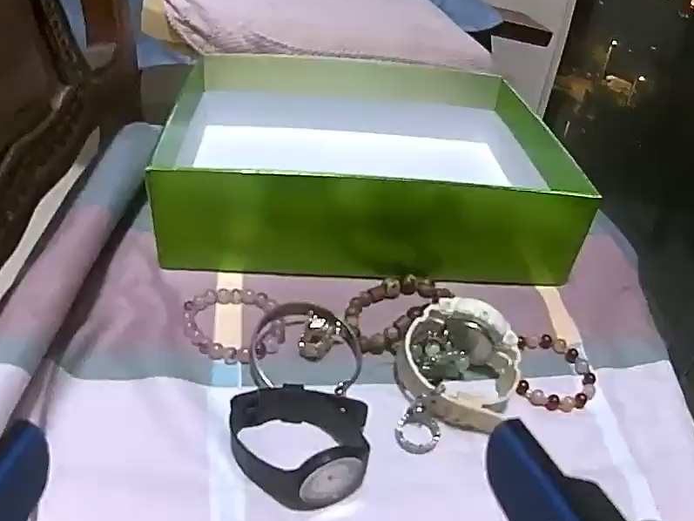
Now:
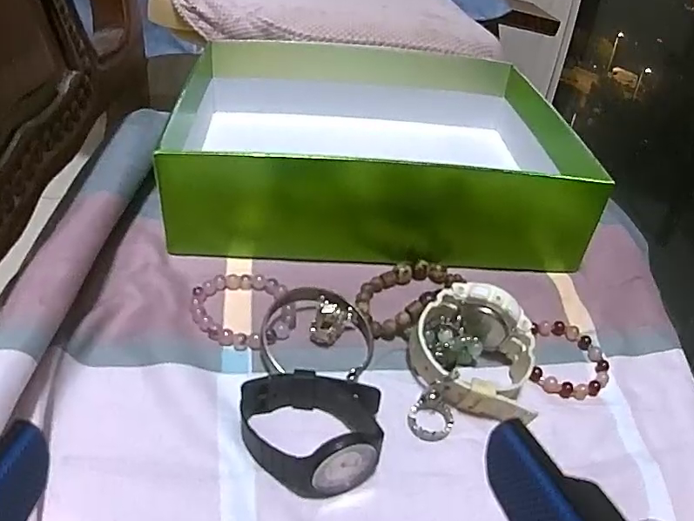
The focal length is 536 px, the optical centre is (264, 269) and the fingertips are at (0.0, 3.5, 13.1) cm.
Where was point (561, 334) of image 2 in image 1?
[548, 346]
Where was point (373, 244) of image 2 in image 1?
[362, 258]
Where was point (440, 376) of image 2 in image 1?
[426, 390]
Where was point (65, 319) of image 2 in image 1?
[58, 333]
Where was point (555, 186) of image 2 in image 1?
[543, 200]
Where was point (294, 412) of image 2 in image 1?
[283, 425]
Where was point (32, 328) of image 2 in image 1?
[26, 341]
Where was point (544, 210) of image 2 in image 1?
[532, 224]
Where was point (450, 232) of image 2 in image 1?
[438, 246]
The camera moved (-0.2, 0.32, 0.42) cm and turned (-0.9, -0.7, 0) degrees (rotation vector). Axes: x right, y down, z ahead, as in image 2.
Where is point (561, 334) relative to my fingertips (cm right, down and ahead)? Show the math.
Match in image 1: (548, 346)
Lens distortion: too large to triangulate
Estimated depth ~ 28.3 cm
Right of the camera ~ 17.7 cm
Down from the camera ~ 3.9 cm
From the fingertips = (right, down, depth) - fingertips = (17.7, 3.9, 28.3) - (0.0, 3.5, 13.1) = (17.7, 0.4, 15.2) cm
Would closing now pinch that exact spot? no
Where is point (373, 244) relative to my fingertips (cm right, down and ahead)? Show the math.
Match in image 1: (362, 258)
Lens distortion: small
With the camera's turn undone = (362, 258) rotated by (0.9, 0.7, 0) degrees = (369, 250)
Shift in y = 250 - 244 = 6 px, too small to triangulate
Estimated depth ~ 31.4 cm
Right of the camera = (x - centre x) * depth / focal length = (373 - 264) * 31.4 / 536 = 6.4 cm
Down from the camera = (y - centre y) * depth / focal length = (244 - 269) * 31.4 / 536 = -1.5 cm
From the fingertips = (right, down, depth) - fingertips = (6.4, -1.5, 31.4) - (0.0, 3.5, 13.1) = (6.4, -5.0, 18.3) cm
Would closing now pinch that exact spot? no
